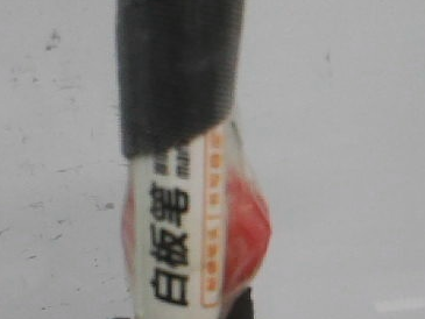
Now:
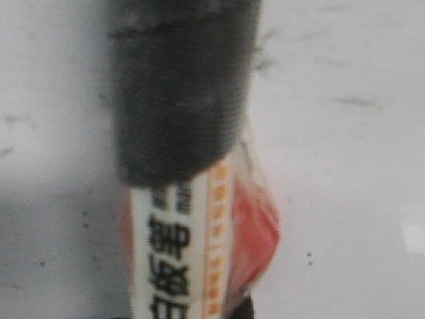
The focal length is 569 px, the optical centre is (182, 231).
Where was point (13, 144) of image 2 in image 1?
[61, 231]
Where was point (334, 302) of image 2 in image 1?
hidden
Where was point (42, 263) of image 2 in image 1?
[78, 289]
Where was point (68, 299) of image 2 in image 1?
[92, 307]
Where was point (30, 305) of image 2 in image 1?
[74, 313]
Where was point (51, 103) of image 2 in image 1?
[76, 210]
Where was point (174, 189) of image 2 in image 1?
moved
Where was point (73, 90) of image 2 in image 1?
[85, 204]
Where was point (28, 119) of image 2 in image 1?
[67, 219]
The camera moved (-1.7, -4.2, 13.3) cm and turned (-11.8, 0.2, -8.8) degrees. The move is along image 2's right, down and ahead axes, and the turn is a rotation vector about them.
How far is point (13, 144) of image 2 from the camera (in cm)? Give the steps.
In image 1: (61, 231)
Lens distortion: small
With the camera's turn undone = (61, 231) rotated by (11.8, -0.2, 8.8) degrees = (66, 93)
Disparity in x = 66 - 13 = 53 px
Pixels from centre = 66 - 182 = -116 px
Depth = (focal length · move right - pixels from centre · move ahead) / disparity = (569 · (-1.7) - (-116) · 13.3) / 53 = (-967.3 - (-1542.8)) / 53 = 575.5 / 53 = 10.9 cm
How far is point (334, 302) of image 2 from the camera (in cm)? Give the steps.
In image 1: hidden, so can't triangulate
Estimated depth ≈ 12.6 cm
